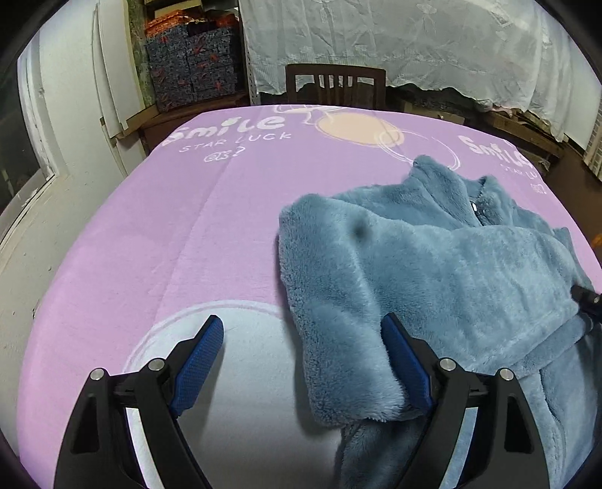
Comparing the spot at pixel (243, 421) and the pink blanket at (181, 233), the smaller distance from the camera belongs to the spot at pixel (243, 421).
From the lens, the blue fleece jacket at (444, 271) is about 11.7 centimeters away.
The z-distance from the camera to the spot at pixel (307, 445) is 8.8 centimeters.
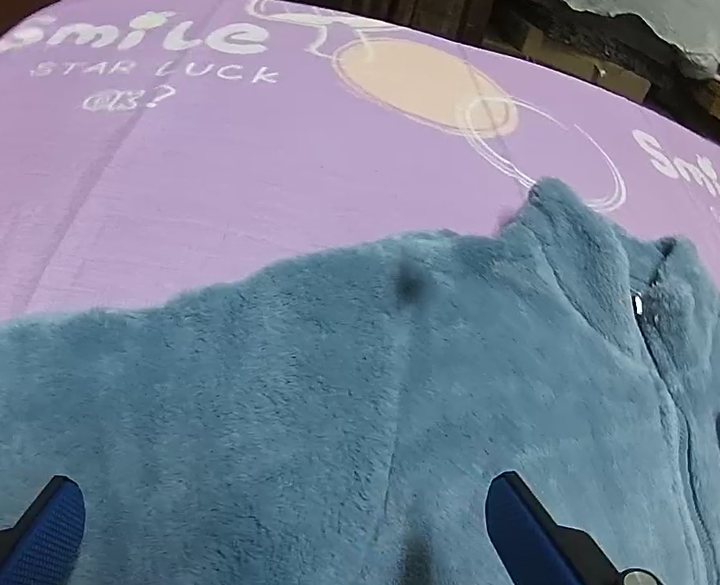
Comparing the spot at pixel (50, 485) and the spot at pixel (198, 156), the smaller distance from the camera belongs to the spot at pixel (50, 485).
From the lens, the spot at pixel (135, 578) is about 10.3 centimeters away.
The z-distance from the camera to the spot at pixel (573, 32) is 94.2 centimeters.
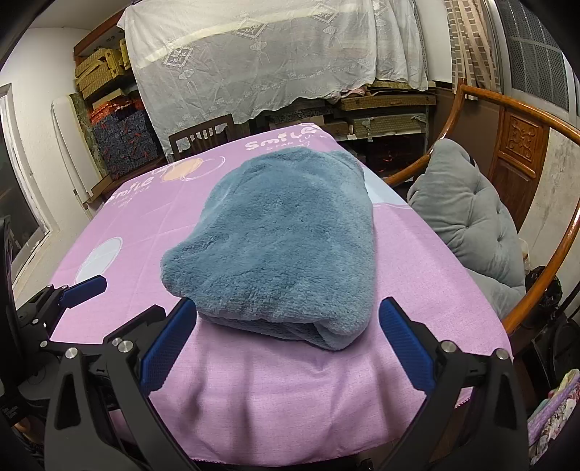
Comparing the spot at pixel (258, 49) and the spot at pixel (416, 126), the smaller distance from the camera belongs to the spot at pixel (258, 49).
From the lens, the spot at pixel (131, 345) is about 6.1 centimeters away.
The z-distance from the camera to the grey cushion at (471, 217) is 35.4 centimeters.
